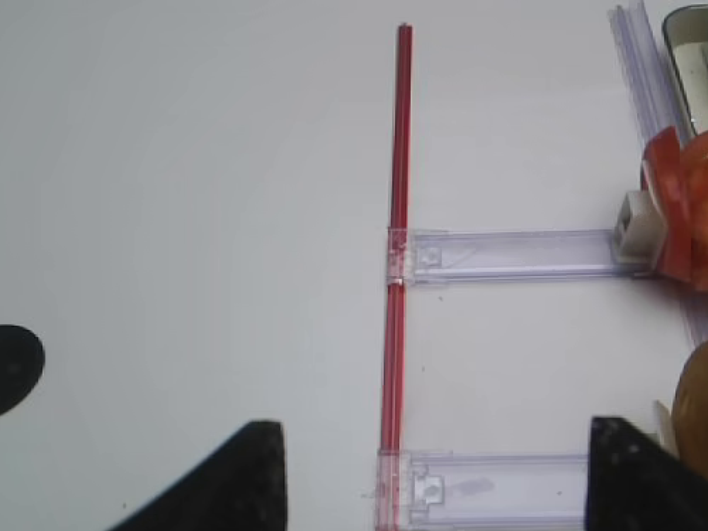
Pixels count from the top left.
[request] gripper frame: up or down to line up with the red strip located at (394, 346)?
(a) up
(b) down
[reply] (b)
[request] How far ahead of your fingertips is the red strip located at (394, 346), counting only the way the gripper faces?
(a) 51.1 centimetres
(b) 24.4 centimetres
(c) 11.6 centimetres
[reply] (b)
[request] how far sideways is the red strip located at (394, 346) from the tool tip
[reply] 1.9 centimetres to the left.
